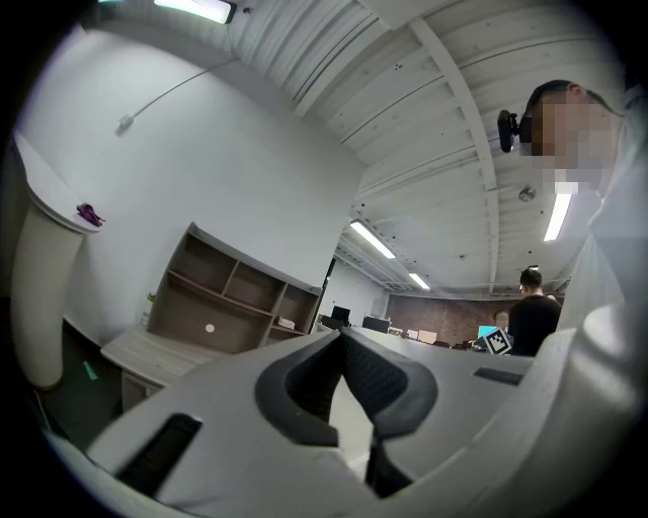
1. Depth estimate for pixel (x=232, y=327), please. I need it in meters. Leave out the unit.
0.77
2. Which sits closer to the camera, pixel (x=290, y=307) or pixel (x=324, y=154), in this frame?
pixel (x=290, y=307)
3. How far into the scene is pixel (x=396, y=274), counting from the camera, in meters? Leave out the unit.
4.70
4. Which one is deeper in the image, pixel (x=448, y=283) or pixel (x=459, y=167)?
pixel (x=448, y=283)
5. I want to know how far pixel (x=290, y=307) is from pixel (x=232, y=327). I need it in meters. Leave out the unit.
0.40
